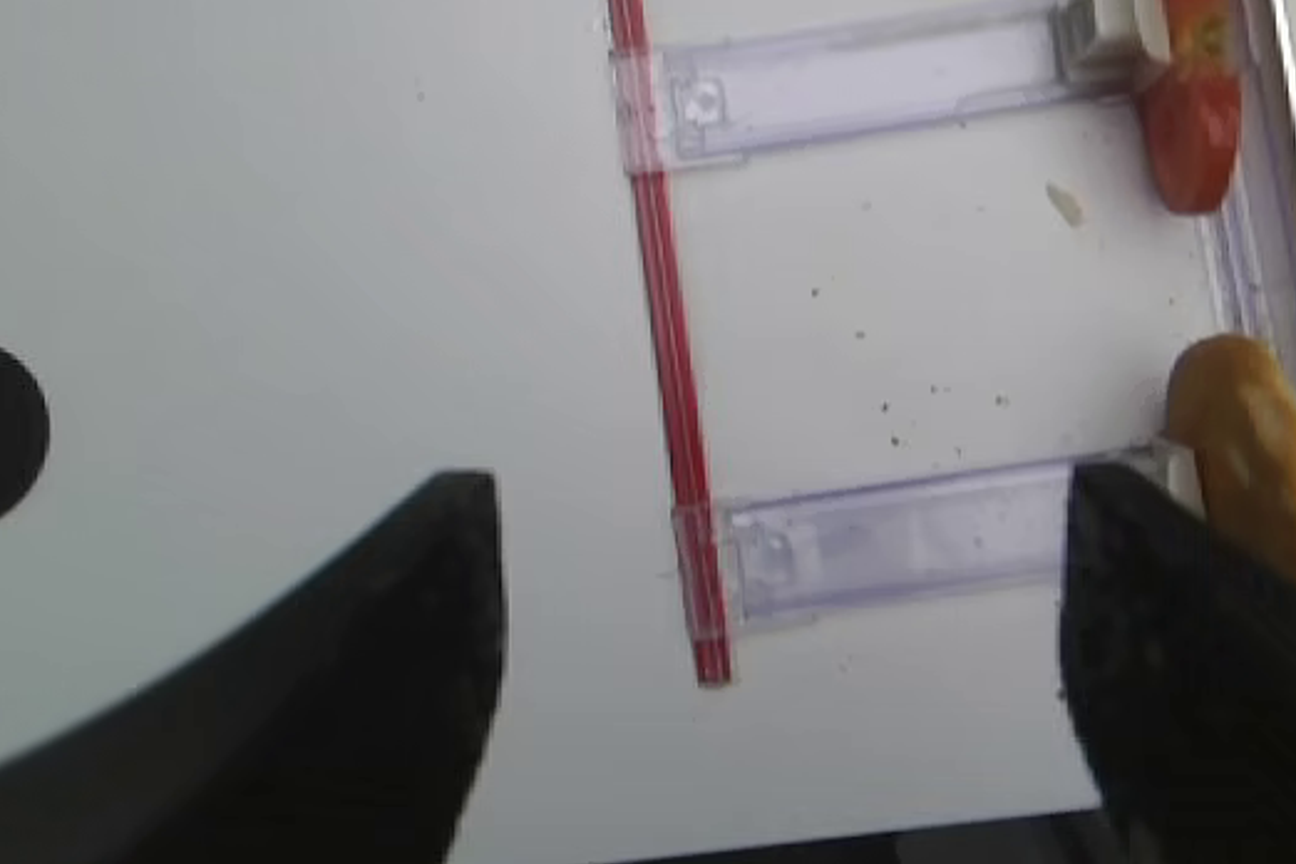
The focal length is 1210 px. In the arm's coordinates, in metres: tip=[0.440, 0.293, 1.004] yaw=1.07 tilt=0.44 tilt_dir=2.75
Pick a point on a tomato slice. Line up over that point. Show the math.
Tomato slice: at (1188, 108)
Going straight down, the gripper lands at: (812, 418)
Gap right in the picture ≈ 0.097 m
Gap up in the picture ≈ 0.081 m
Picture right, in the arm's axes = (cos(yaw), sin(yaw)) = (cos(1.07), sin(1.07)) = (0.480, 0.877)
Picture up, in the arm's axes = (-sin(yaw), cos(yaw)) = (-0.877, 0.480)
Move = gap right × picture right + gap up × picture up = 0.097 × (0.480, 0.877) + 0.081 × (-0.877, 0.480) = (-0.024, 0.124) m
New position = tip + move = (0.440, 0.293) + (-0.024, 0.124) = (0.416, 0.417) m
Distance to move = √((-0.024)² + 0.124²) = 0.126 m
Lined up before moving (within 0.02 m)? 0.126 ≥ 0.02, so no
